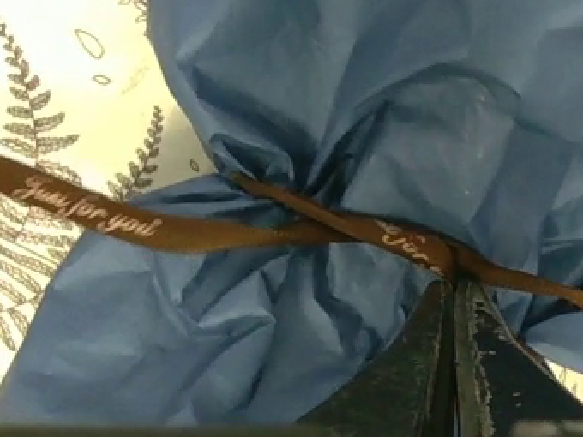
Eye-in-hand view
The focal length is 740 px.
Prompt: Give me the direct distance from pixel column 40, row 256 to the brown ribbon located at column 120, row 220.
Response: 2.0 inches

Prompt: Give me the direct distance from pixel column 402, row 74 to pixel column 28, row 98.
Response: 4.3 inches

Prompt: Give me the direct distance from pixel column 4, row 31 to pixel column 561, row 329.
Response: 6.0 inches

Prompt: Give me the direct distance from pixel column 378, row 36 to pixel column 107, row 16.
Response: 3.5 inches

Prompt: Looking at this photo, what's the depth of the brown ribbon located at column 120, row 220?
Response: 6.5 inches

Prompt: Camera distance of pixel column 28, row 98?
Response: 8.0 inches

Prompt: How much distance separates the camera from pixel column 561, row 329?
Response: 5.8 inches

Prompt: Which one is closer up, pixel column 378, row 36 or pixel column 107, row 16?
Response: pixel column 378, row 36

